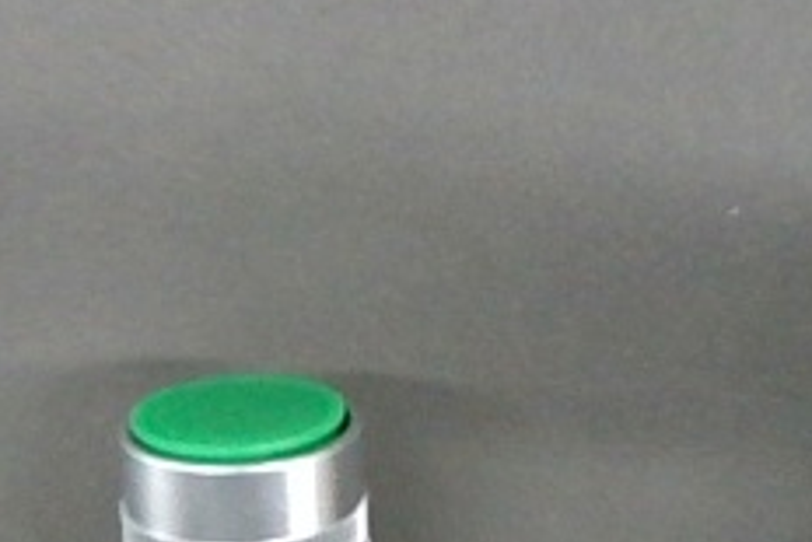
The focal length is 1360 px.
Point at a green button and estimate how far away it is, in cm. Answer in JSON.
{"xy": [239, 417], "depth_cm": 15.1}
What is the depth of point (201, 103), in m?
0.17
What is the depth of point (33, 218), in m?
0.17
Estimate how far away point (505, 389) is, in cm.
18.0
